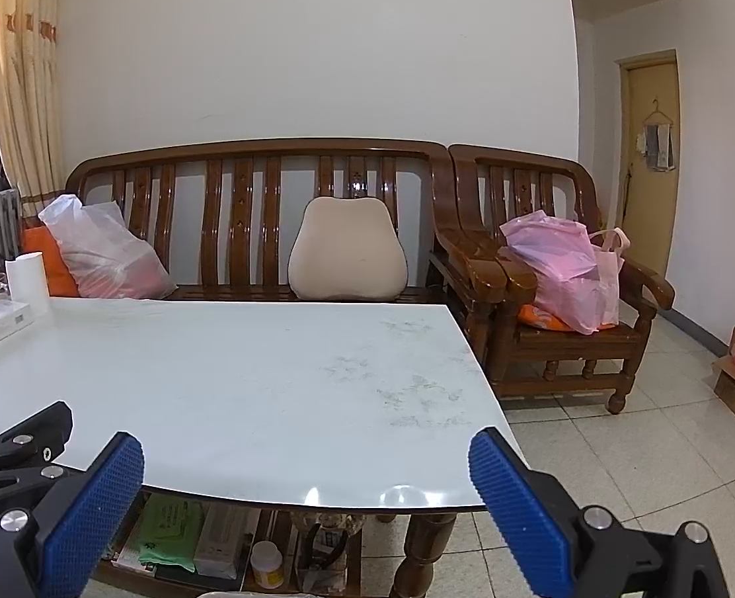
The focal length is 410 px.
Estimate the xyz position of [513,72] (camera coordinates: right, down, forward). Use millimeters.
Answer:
(662, -973, 1488)

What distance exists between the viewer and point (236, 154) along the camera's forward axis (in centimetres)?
148.6

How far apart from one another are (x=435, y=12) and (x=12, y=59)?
1.76 metres

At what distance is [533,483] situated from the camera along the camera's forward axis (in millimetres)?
89

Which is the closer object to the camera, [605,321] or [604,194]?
[605,321]

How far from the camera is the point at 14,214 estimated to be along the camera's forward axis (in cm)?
112.8

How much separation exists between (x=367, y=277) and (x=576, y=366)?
78.3 cm

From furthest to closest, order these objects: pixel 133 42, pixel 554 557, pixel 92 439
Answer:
pixel 133 42, pixel 92 439, pixel 554 557

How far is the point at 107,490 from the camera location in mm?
78

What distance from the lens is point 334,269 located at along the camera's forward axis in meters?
1.38

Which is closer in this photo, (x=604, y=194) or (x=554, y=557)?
(x=554, y=557)

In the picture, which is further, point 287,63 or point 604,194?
point 604,194

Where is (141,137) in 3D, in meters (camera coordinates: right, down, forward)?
(-0.944, -0.719, 1.463)

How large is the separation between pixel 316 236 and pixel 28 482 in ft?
4.45

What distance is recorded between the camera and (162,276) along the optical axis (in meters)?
1.34

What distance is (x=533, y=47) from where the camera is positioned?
1.45 meters

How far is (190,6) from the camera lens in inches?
50.82

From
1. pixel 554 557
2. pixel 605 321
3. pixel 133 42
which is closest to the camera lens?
pixel 554 557

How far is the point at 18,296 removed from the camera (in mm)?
593

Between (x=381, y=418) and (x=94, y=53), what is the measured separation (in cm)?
195.2

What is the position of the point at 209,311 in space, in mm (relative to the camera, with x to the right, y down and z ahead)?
(-285, 21, 701)

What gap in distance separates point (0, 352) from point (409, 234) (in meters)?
1.46

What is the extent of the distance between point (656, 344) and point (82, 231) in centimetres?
274.7
